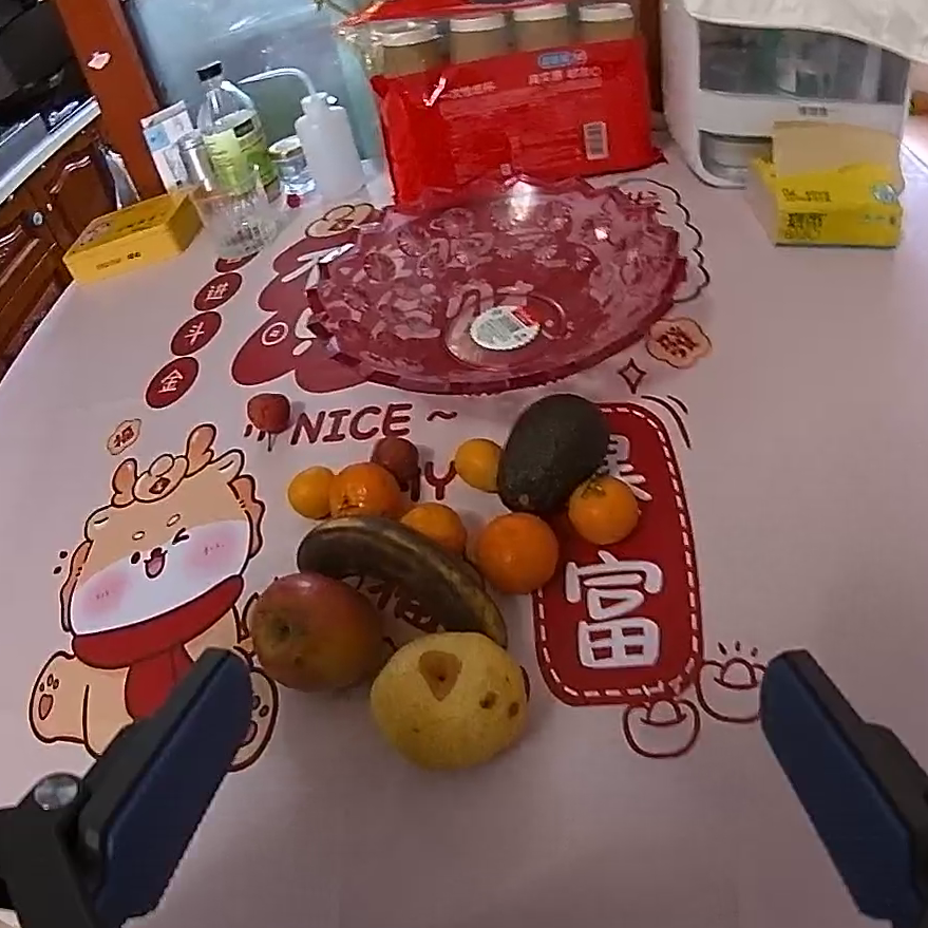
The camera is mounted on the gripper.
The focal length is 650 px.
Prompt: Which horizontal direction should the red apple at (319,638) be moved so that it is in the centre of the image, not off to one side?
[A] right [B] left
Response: A

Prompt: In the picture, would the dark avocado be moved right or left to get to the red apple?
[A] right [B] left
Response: B

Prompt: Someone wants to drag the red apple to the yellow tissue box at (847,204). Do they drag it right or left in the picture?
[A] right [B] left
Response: A

